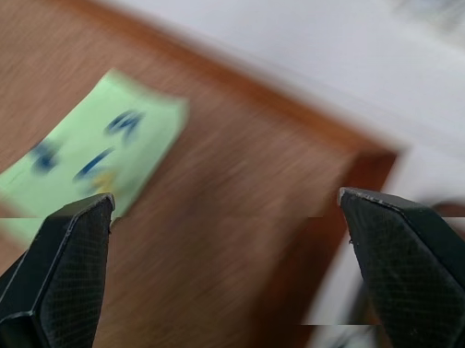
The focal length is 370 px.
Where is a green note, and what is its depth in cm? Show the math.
Position in the image: (109, 145)
Edges: (15, 237), (166, 95)
Span in the image = sqrt((166 - 15)^2 + (237 - 95)^2) = 207 px
Actual span ≈ 9.4 cm
Distance = focal length * actual span / span in the image = 370 * 9.4 / 207 = 16.8 cm
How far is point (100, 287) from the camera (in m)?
0.089
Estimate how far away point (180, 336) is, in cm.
12.3
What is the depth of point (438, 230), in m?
0.069
